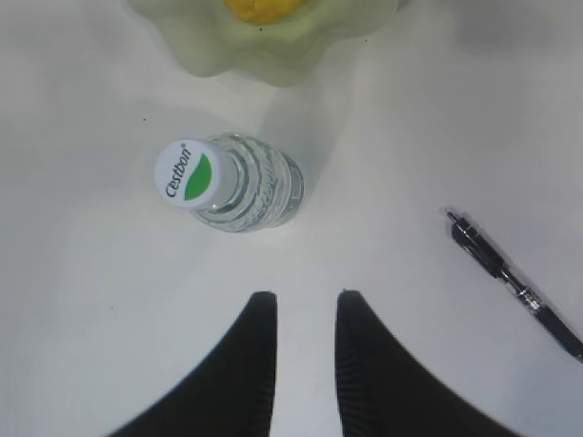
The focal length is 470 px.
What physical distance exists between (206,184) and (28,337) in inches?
12.62

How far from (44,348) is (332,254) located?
27.0 cm

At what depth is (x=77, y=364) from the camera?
0.42m

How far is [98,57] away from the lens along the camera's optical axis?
0.41 meters

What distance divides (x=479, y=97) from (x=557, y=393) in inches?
8.81

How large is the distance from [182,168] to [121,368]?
0.894 ft

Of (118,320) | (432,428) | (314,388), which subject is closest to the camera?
(432,428)

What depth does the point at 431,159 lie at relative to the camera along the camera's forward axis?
14.04 inches

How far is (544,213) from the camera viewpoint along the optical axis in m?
0.34

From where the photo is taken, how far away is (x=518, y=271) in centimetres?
34.7

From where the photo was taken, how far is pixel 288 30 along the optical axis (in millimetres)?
371

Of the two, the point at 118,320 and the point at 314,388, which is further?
the point at 118,320

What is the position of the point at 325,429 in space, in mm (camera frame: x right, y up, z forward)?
(27, -167, 378)

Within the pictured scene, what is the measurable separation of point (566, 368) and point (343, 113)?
0.25m

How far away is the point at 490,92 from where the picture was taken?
0.35 meters

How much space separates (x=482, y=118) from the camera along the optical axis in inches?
13.73

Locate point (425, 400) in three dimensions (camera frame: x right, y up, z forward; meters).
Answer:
(0.020, -0.028, 0.073)

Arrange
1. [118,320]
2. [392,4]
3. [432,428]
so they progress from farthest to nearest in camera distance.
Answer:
[118,320] → [392,4] → [432,428]

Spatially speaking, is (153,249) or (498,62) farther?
(153,249)

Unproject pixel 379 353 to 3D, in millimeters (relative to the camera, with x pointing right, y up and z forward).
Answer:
(16, -25, 88)

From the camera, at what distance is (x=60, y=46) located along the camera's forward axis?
1.356ft

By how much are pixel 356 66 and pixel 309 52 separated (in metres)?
0.04

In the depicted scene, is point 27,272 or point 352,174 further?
point 27,272
